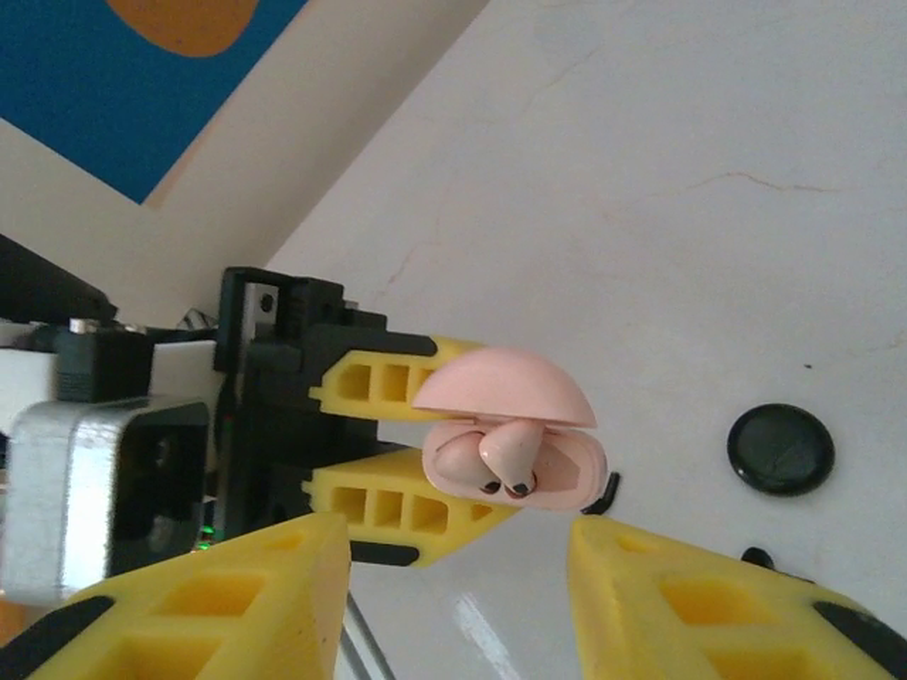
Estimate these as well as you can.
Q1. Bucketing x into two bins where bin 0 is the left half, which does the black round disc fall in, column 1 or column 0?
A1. column 1

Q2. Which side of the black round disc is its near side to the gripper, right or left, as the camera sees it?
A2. left

